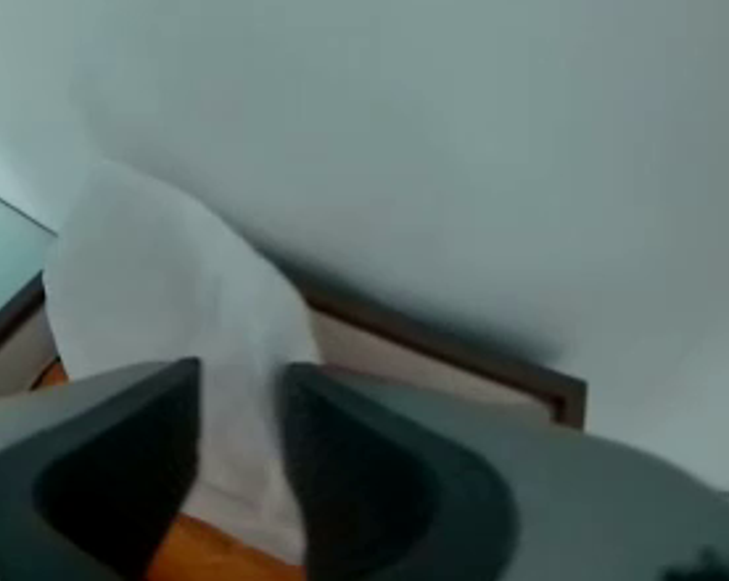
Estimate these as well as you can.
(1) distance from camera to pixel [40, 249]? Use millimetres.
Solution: 244
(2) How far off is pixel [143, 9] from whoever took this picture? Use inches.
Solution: 3.5
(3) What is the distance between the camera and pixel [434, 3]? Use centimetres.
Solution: 7.6
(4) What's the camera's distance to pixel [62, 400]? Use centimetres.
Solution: 7.5
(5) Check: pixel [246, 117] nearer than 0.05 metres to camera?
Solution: no
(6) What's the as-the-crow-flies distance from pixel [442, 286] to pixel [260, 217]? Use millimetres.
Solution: 73
